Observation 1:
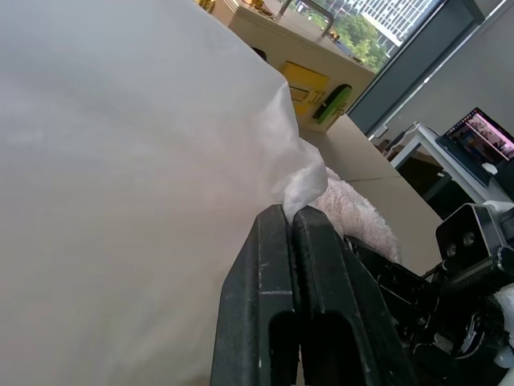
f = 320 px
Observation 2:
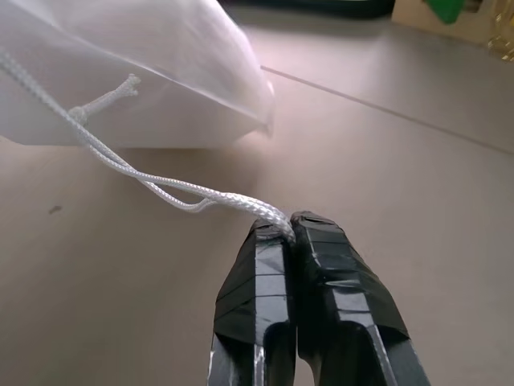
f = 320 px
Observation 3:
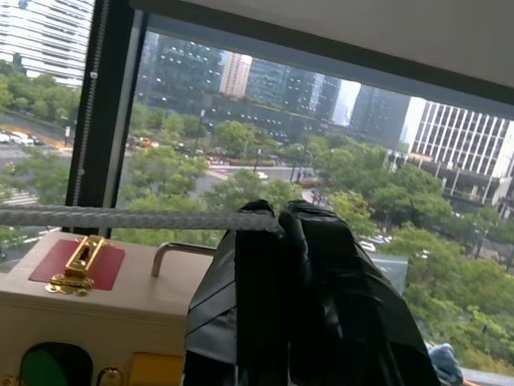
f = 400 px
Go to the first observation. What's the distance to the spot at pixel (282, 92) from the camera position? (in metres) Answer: 0.124 m.
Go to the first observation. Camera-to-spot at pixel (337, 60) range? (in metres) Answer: 0.437 m.
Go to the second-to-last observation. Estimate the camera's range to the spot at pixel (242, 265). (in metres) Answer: 0.070 m.
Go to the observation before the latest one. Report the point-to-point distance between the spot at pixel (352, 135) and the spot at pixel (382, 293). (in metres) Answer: 0.193 m.
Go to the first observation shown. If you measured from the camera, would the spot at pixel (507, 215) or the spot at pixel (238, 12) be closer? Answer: The spot at pixel (507, 215).
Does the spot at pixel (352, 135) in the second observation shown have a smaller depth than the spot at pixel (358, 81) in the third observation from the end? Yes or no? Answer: Yes.
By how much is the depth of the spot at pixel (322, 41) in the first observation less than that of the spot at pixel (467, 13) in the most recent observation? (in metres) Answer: 0.242 m.
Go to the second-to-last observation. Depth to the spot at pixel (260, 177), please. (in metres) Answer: 0.225 m.
